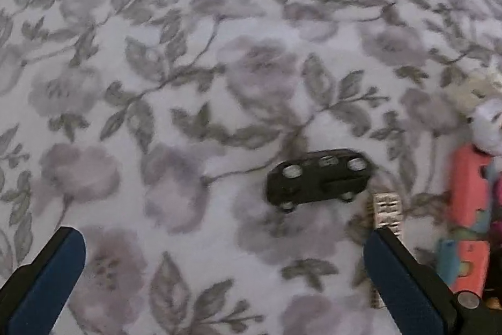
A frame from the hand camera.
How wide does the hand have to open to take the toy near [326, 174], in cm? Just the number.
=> 3.4
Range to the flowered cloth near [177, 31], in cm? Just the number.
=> 28.5
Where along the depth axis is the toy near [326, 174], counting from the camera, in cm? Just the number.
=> 20.1
